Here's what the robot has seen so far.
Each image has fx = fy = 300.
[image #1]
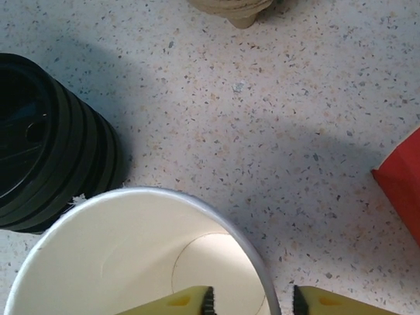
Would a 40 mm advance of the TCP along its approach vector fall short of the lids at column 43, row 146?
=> yes
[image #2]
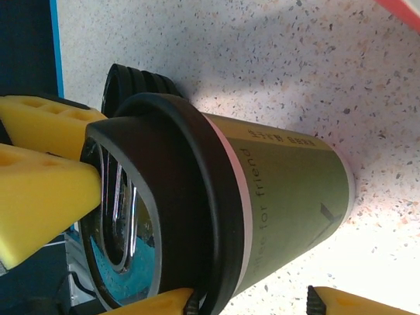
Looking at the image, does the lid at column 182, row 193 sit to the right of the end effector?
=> no
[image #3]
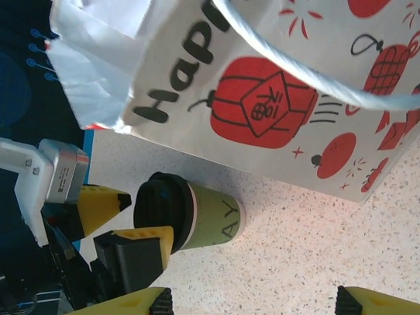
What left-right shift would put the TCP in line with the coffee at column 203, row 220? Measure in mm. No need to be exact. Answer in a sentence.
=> The side-to-side move that centers the gripper on the coffee at column 203, row 220 is 51 mm left.
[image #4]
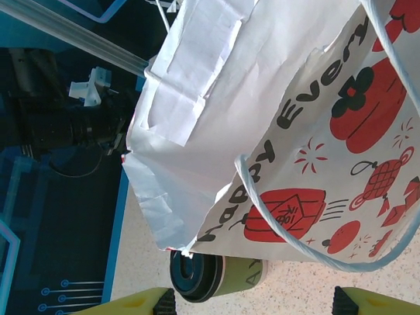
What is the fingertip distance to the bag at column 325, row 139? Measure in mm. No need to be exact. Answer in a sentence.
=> Measured from the fingertips, the bag at column 325, row 139 is 115 mm away.
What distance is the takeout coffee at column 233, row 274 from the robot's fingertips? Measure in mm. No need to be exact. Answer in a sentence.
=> The gap from the gripper tips to the takeout coffee at column 233, row 274 is around 293 mm.
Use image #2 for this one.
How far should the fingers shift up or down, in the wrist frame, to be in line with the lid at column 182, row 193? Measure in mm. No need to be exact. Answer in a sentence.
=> The gripper's vertical error to the lid at column 182, row 193, expressed in its own frame, is 31 mm up.
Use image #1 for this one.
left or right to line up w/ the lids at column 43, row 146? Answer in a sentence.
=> To reach the lids at column 43, row 146, the hand has to go left.
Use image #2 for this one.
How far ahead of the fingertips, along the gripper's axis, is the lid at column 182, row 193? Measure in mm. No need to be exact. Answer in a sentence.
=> Ignoring sideways offset, the lid at column 182, row 193 is ahead of the fingertips along the gripper's axis by 11 mm.
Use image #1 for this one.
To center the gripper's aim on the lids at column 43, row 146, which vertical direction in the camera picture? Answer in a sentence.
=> In the wrist camera frame, the gripper points at the lids at column 43, row 146 by going up.
